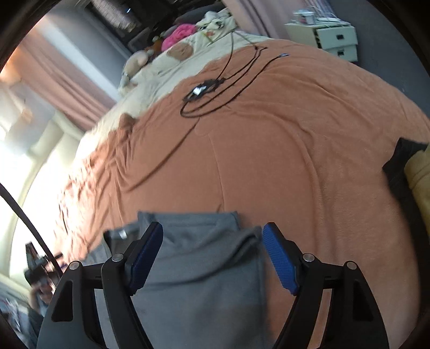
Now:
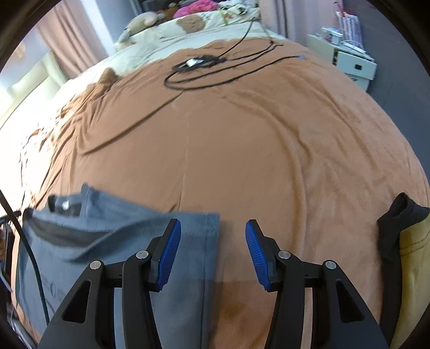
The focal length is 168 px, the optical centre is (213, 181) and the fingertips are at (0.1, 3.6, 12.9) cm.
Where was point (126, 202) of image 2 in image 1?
[182, 215]
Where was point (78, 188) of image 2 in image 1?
[133, 218]
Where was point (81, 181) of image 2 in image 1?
[134, 211]
